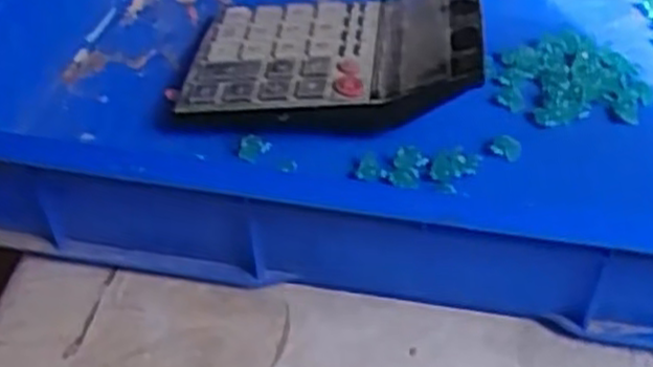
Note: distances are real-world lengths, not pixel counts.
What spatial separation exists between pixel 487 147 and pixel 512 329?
0.442 ft

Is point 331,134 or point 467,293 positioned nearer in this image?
point 467,293

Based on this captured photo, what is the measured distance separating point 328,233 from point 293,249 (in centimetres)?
2.4

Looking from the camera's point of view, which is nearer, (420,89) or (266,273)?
(266,273)

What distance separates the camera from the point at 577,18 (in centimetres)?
64.3

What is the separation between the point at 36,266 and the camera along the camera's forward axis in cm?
47.9

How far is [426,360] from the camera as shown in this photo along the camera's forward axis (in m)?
0.427

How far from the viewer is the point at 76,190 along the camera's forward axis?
18.03 inches

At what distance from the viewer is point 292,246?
0.447 meters

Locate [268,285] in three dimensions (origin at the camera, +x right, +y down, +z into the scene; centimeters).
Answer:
(-3.3, 5.8, 45.9)

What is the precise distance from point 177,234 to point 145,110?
0.130 metres

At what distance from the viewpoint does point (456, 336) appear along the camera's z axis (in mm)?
436

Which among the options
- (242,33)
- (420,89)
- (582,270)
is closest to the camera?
(582,270)

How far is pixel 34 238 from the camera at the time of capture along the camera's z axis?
1.548 feet

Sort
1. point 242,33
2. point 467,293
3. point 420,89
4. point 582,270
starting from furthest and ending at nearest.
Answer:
point 242,33, point 420,89, point 467,293, point 582,270

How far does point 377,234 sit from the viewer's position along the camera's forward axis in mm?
425

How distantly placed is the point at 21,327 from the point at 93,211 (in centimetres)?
7.3

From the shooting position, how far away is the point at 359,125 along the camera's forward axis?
0.526 metres

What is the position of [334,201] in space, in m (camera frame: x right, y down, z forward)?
(0.004, 0.009, 0.387)

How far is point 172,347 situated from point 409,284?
0.132m

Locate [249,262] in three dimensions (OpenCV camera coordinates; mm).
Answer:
(-43, 44, 452)

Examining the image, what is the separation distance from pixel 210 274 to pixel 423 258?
0.405 feet

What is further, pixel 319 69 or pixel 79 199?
pixel 319 69
